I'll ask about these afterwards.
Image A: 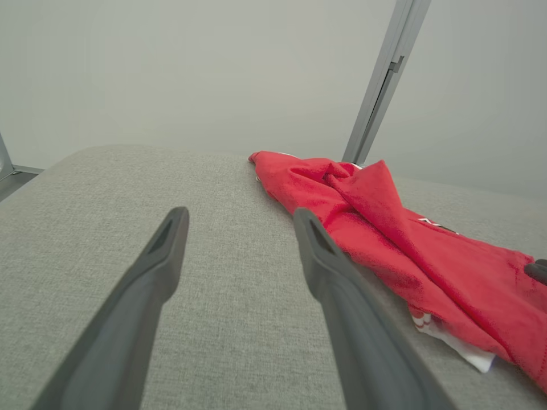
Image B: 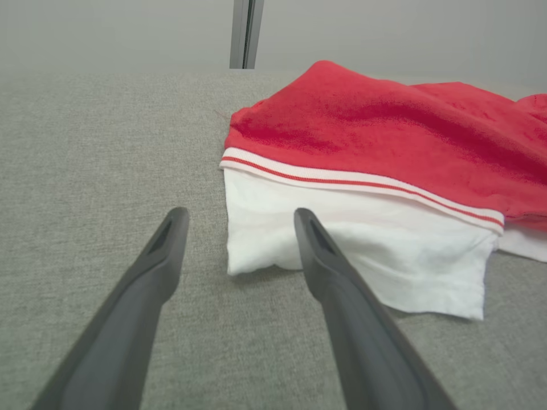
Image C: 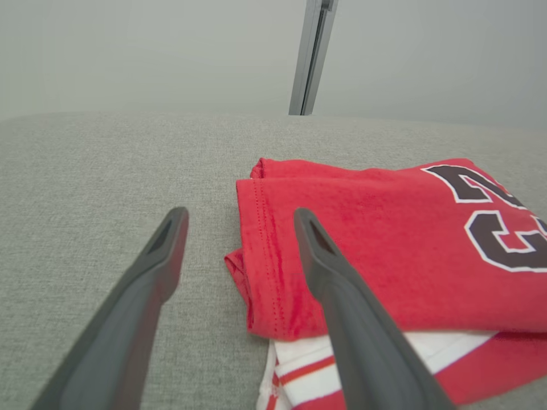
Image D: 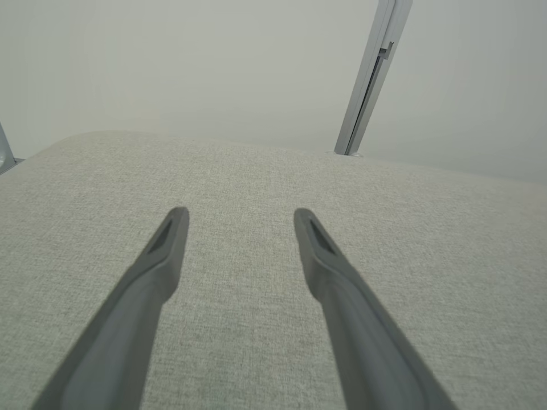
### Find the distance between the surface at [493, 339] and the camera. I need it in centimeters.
Measured from the camera, the surface at [493, 339] is 19.8 cm away.

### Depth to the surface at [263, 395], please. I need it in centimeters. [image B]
The surface at [263, 395] is at a depth of 10.8 cm.

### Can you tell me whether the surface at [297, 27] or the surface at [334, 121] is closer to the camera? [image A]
Checking the surface at [297, 27] against the surface at [334, 121], the one with less depth is the surface at [297, 27].

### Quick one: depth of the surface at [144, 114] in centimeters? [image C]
Seen from the camera, the surface at [144, 114] lies at a depth of 36.3 cm.

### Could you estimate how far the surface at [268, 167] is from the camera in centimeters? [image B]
Measured from the camera, the surface at [268, 167] is 18.8 cm away.

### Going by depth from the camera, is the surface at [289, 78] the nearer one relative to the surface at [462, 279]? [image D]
No

